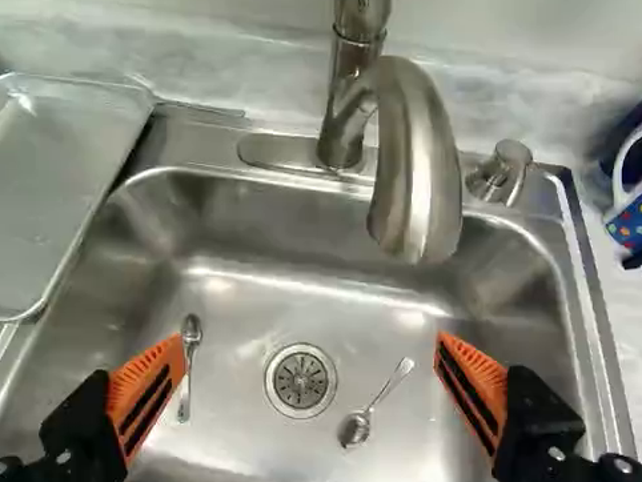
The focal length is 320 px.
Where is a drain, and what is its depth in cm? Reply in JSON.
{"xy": [299, 373], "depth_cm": 51.8}
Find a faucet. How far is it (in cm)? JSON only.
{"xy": [417, 208], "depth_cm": 16.2}
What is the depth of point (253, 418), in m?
0.487
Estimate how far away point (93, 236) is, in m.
0.357
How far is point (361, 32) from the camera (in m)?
0.260
